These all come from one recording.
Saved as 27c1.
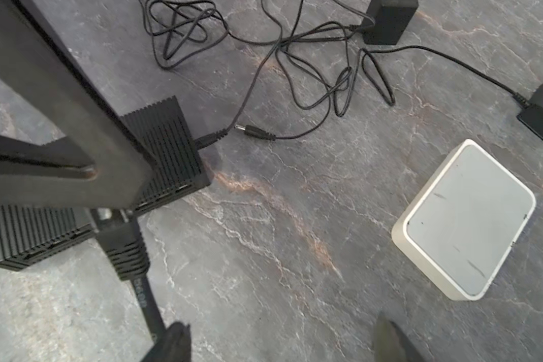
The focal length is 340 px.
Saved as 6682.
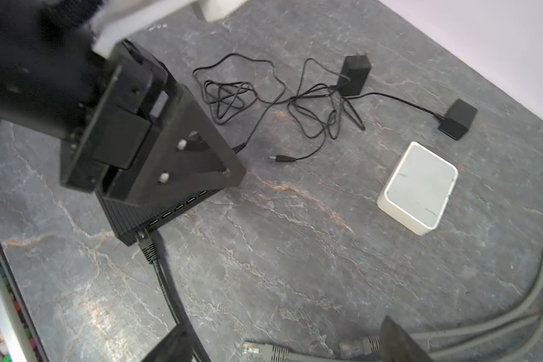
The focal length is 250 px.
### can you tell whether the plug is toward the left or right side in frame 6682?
left

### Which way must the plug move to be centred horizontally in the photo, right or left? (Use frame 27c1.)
left

